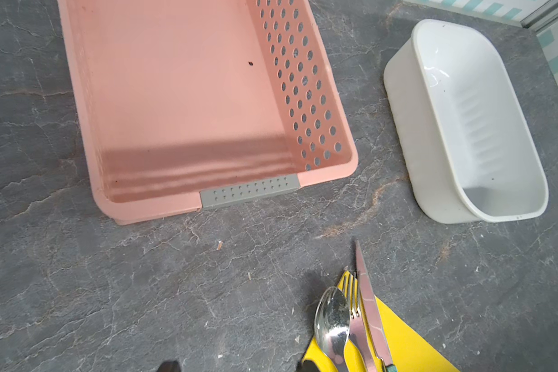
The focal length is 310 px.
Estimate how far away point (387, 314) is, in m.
0.331
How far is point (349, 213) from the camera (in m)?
0.350
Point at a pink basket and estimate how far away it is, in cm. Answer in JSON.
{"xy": [211, 111], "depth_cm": 32.1}
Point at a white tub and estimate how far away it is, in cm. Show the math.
Location: (475, 170)
Opposite edges: (399, 140), (519, 107)
Size in the image = √((519 − 399)² + (140 − 107)²) = 124 px
True size ≈ 17.0 cm
Distance from the camera = focal length × true size / size in the image = 310 × 17.0 / 124 = 42.5 cm
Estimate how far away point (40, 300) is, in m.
0.234
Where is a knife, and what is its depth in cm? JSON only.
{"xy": [369, 300], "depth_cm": 32.3}
